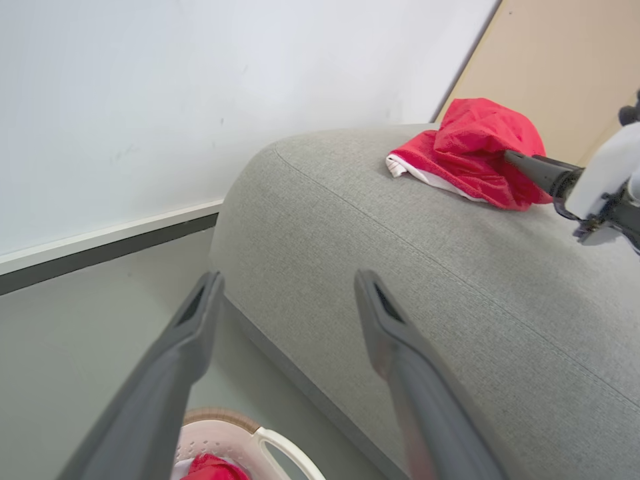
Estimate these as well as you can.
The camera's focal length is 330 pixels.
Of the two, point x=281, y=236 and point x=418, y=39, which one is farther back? Point x=418, y=39
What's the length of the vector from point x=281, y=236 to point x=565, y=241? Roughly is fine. Roughly 32 centimetres
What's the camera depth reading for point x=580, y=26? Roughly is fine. Roughly 118 centimetres
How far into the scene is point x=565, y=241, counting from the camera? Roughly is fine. Roughly 40 centimetres
